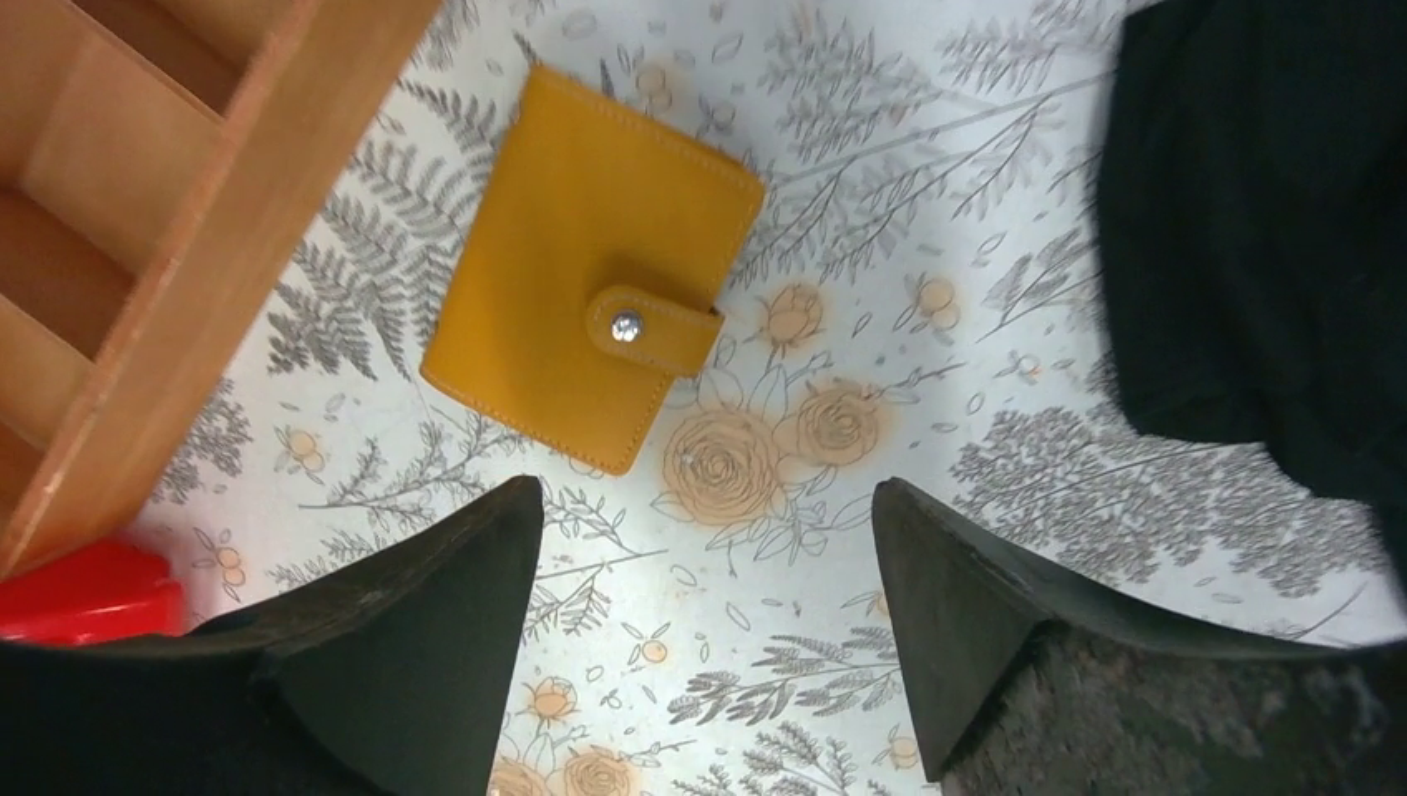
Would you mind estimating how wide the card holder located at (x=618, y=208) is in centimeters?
8.2

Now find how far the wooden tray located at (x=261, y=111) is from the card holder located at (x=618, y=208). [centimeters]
9.5

